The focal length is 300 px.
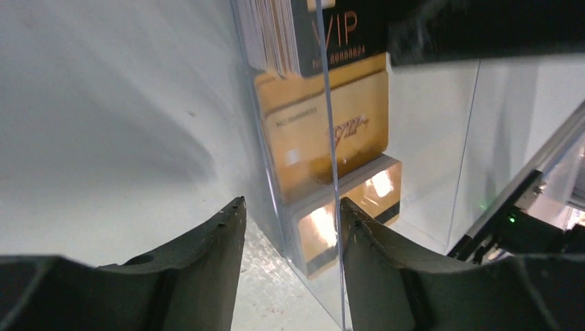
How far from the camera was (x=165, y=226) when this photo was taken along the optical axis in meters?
0.147

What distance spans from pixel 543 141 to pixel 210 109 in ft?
1.638

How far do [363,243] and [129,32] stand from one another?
0.112 m

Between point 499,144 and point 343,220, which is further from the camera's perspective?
point 499,144

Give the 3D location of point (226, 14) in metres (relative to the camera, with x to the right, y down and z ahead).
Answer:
(-0.029, -0.064, 0.125)

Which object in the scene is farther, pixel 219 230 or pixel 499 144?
pixel 499 144

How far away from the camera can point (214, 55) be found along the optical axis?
129 millimetres

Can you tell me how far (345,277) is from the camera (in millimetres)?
126

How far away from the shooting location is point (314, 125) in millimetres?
161

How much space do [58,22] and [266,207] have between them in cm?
12.5

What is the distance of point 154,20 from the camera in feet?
0.366

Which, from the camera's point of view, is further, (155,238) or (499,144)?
(499,144)

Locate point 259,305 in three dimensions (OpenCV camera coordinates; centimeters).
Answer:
(-2.5, 9.9, 21.1)

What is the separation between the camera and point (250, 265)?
0.190m

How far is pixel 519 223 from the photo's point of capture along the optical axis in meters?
0.412

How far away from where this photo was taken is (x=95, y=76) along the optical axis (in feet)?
0.355

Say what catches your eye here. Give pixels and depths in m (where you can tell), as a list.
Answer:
- striped orange card (377, 195): 0.199 m
- clear wall (325, 137)

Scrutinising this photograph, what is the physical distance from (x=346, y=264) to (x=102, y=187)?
10.7cm
